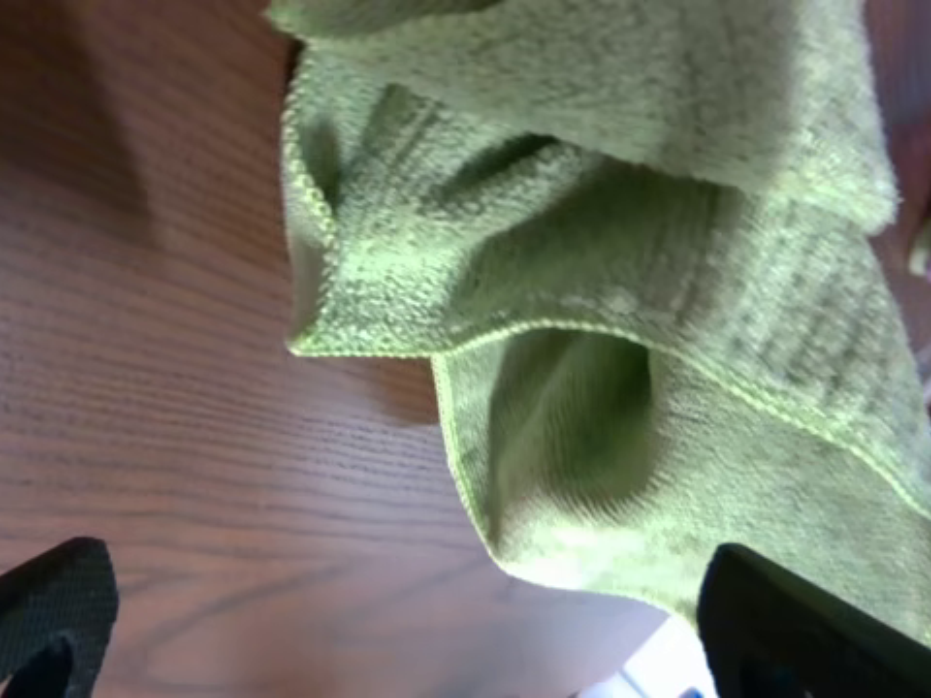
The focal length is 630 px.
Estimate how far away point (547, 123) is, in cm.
10.9
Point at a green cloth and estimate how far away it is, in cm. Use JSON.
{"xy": [592, 185], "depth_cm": 13.3}
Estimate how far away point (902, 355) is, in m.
0.13
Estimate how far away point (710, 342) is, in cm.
11.6
